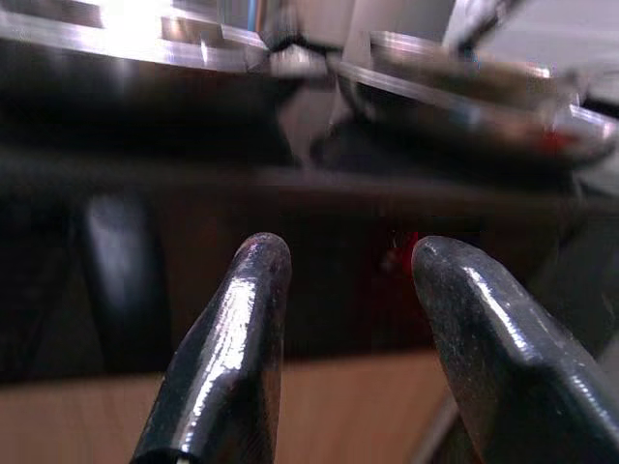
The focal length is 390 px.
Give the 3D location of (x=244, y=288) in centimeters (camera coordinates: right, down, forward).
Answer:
(-1.2, 1.1, 7.0)

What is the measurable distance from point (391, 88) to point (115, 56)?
0.444ft

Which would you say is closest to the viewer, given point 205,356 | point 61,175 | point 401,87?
point 205,356

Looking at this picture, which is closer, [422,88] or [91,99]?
[91,99]

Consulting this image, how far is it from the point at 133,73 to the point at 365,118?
0.139 metres

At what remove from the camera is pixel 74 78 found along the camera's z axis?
135 mm

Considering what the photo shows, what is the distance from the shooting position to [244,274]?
7.4cm

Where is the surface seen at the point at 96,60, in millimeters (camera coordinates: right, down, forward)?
(-72, -57, 130)

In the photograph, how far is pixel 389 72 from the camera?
22.4 cm

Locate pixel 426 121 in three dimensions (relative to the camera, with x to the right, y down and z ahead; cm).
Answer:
(6.3, -5.8, 20.9)

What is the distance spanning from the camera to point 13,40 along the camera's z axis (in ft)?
0.409

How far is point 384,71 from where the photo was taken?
0.225 metres

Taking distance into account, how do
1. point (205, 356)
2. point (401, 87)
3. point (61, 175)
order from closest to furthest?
point (205, 356) < point (61, 175) < point (401, 87)

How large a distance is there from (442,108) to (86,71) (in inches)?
6.26

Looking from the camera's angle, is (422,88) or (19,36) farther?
(422,88)

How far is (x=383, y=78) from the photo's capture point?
0.210 metres

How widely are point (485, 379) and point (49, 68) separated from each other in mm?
158

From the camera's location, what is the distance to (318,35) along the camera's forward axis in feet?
1.621

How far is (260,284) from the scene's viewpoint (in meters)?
0.072

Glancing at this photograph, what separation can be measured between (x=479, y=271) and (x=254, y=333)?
1.67 inches

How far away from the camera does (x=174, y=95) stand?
14.6cm

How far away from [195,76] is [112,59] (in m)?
0.027

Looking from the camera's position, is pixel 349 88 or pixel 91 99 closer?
pixel 91 99
